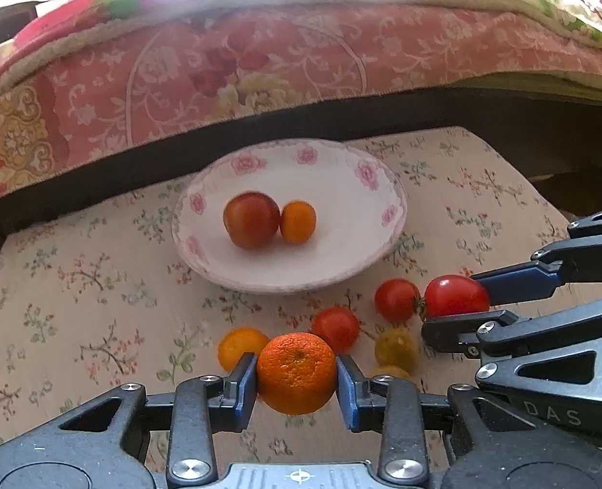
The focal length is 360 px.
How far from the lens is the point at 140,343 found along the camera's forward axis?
0.741 ft

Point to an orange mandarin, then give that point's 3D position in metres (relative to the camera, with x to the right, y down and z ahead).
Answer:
(297, 372), at (-0.001, 0.048, 0.130)

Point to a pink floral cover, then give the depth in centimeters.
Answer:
(252,68), 32.8 centimeters

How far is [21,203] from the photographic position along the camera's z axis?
31.8cm

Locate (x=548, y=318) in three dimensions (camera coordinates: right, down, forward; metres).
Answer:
(0.081, 0.022, 0.097)

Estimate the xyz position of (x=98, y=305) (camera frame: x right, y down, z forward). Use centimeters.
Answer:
(-16.0, 4.5, 25.1)

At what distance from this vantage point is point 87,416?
0.070 metres

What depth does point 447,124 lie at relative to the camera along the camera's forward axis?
407mm

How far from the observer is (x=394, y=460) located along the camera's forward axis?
5.7cm

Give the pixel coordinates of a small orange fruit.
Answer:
[298, 222]

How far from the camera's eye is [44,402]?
7.44 inches

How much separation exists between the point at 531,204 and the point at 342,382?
28.9 centimetres

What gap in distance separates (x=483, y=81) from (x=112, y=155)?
44.3cm

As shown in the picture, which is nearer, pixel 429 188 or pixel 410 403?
pixel 410 403

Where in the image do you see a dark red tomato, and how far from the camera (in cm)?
(251, 218), 25.4 cm

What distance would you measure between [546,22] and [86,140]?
2.005 ft

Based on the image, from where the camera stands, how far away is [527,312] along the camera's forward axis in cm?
22.1

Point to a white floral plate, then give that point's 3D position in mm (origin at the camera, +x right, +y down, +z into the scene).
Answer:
[349,272], at (30, 17, 220)

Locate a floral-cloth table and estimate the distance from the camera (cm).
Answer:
(83, 291), 26.2 cm

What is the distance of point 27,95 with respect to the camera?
27.3cm

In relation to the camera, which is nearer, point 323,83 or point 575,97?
point 323,83

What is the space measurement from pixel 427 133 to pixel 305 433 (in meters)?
0.346

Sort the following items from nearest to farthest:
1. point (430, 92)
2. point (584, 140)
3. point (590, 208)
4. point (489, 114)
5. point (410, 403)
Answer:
point (410, 403)
point (430, 92)
point (489, 114)
point (584, 140)
point (590, 208)
